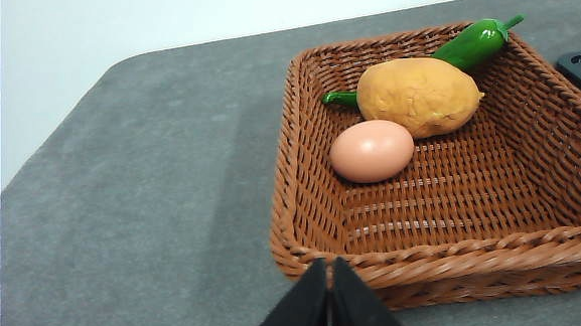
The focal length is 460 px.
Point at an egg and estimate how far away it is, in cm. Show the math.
Location: (372, 151)
Edge pixels: (330, 160), (413, 143)
Size in the image = √((413 - 330)² + (160 - 143)²) = 85 px
True size ≈ 5.9 cm
Depth = focal length · true size / size in the image = 460 · 5.9 / 85 = 31.9 cm
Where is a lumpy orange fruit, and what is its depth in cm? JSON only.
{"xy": [419, 96], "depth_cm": 33.4}
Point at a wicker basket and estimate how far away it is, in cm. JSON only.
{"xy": [563, 171], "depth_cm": 27.8}
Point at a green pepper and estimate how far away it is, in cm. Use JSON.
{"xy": [474, 42], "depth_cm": 38.0}
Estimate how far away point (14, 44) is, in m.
0.66
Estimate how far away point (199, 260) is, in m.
0.30
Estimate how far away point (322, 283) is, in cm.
10.5
